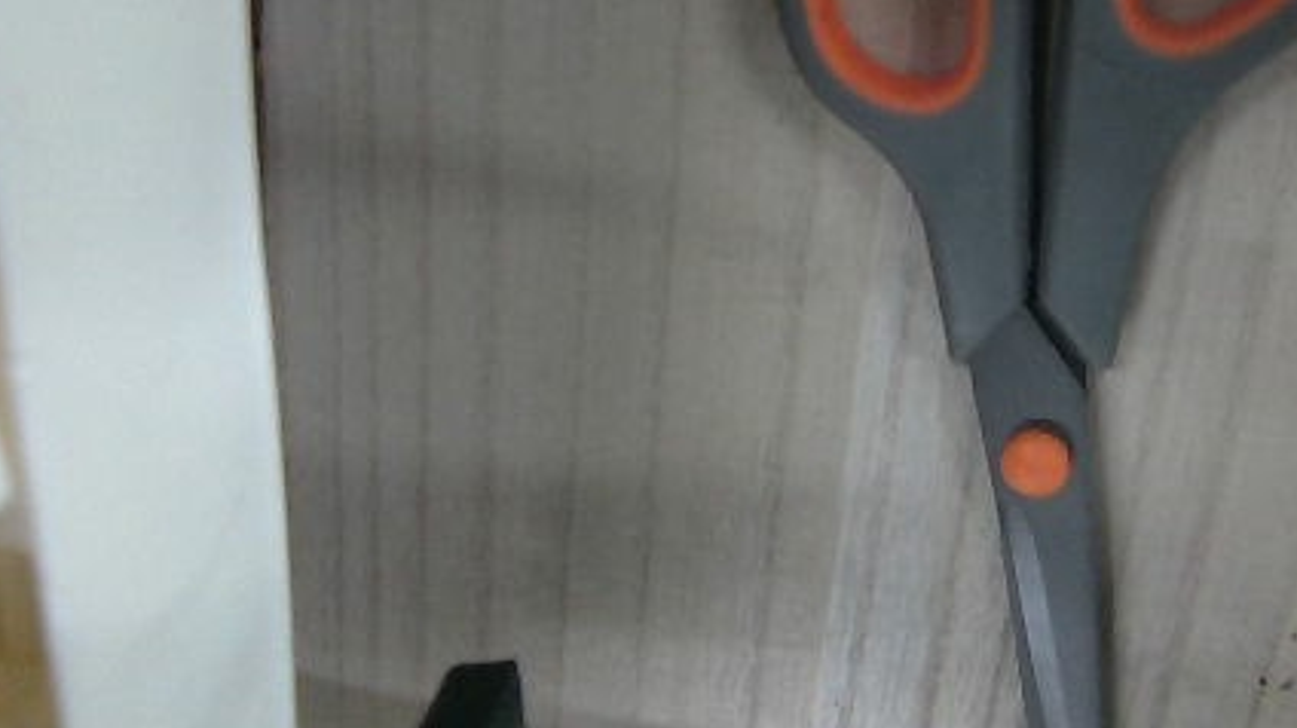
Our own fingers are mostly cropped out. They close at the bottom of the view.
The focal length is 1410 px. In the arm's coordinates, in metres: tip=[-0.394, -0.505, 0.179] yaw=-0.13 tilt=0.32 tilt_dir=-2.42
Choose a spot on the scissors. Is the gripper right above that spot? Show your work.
Scissors: at (1020, 282)
Going straight down, the gripper lands at: (978, 455)
Offset right in the picture ~ 0.005 m
Offset up in the picture ~ 0.028 m
Picture right, in the arm's axes = (cos(yaw), sin(yaw)) = (cos(-0.13), sin(-0.13)) = (0.992, -0.130)
Picture up, in the arm's axes = (-sin(yaw), cos(yaw)) = (0.130, 0.992)
Move = offset right * picture right + offset up * picture up = 0.005 * (0.992, -0.130) + 0.028 * (0.130, 0.992) = (0.009, 0.027) m
New position = tip + move = (-0.394, -0.505) + (0.009, 0.027) = (-0.385, -0.478) m
Length of the move = sqrt(0.009**2 + 0.027**2) = 0.028 m
Lined up (within 0.02 m)? 0.028 >= 0.02, so no
